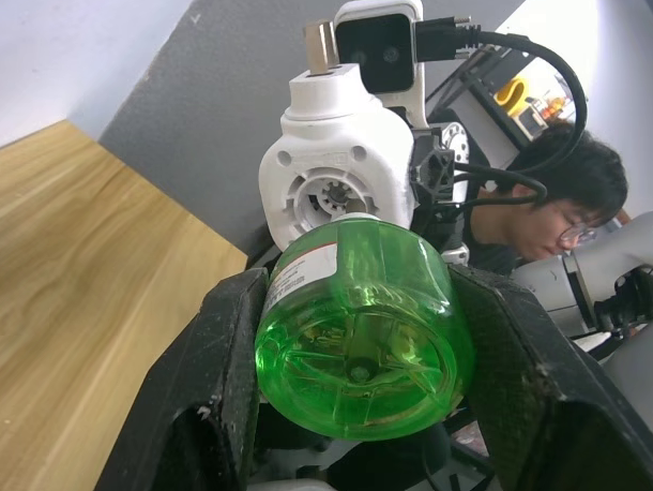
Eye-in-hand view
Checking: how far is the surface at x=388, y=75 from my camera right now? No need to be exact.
Somewhere near 0.22m.
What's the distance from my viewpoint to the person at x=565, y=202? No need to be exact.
The camera is 0.80m from the person at x=565, y=202.
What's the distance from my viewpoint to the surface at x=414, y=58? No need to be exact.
That's 0.21m.
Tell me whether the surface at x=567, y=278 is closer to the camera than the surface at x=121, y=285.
yes
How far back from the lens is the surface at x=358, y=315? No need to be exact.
Looks like 0.08m.
